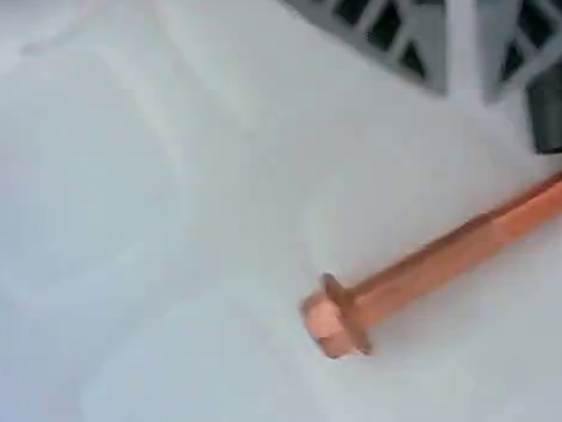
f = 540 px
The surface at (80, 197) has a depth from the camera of 0.245 m.
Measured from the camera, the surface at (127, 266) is 0.251 m away.
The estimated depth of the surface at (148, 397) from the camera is 0.259 m.
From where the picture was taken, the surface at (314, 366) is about 0.265 m away.
